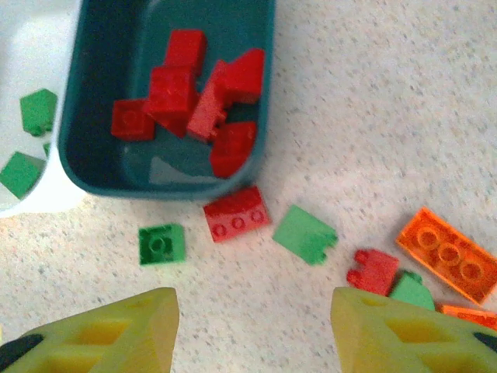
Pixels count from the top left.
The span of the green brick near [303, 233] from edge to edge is 3.8 cm.
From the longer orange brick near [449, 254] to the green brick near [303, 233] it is 9.9 cm.
